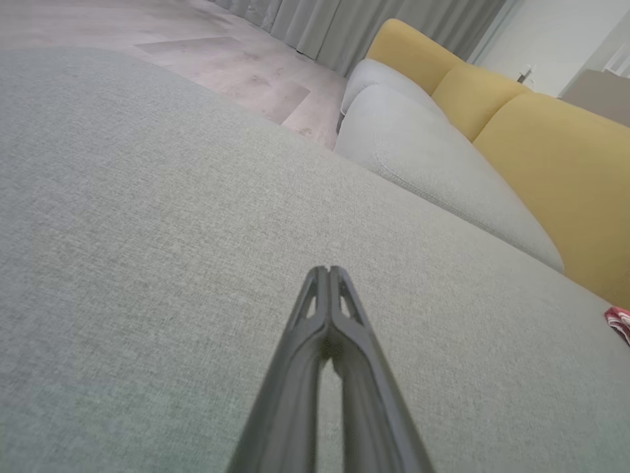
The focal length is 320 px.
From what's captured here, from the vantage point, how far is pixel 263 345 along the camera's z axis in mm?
164

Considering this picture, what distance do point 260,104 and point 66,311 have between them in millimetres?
1595

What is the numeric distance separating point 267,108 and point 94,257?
157.2 centimetres

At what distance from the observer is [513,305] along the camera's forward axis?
0.301 metres

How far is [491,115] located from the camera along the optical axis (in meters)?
1.532

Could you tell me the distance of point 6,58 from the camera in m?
0.274

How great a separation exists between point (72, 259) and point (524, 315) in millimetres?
360

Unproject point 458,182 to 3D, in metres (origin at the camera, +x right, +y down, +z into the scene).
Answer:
(0.315, -0.119, 0.696)

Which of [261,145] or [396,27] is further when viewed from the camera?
[396,27]

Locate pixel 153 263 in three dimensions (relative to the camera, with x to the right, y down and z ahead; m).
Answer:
(-0.086, 0.014, 0.172)

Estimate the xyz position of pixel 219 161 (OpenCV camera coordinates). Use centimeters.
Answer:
(-7.9, -6.2, 27.1)

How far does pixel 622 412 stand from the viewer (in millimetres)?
255

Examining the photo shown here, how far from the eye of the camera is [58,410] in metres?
0.115

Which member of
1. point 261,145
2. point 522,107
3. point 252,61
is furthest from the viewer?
point 252,61

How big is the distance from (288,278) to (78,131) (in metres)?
0.182

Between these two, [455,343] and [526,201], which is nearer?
[455,343]

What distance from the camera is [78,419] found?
0.115 metres

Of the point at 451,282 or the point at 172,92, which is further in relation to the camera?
the point at 172,92

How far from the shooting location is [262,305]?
0.182 metres

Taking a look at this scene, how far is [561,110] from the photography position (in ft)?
3.635

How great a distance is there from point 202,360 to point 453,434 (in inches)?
5.73

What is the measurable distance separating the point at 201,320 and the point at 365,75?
6.430ft

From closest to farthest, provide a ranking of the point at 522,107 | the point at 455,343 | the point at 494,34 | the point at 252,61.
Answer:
the point at 455,343
the point at 522,107
the point at 252,61
the point at 494,34
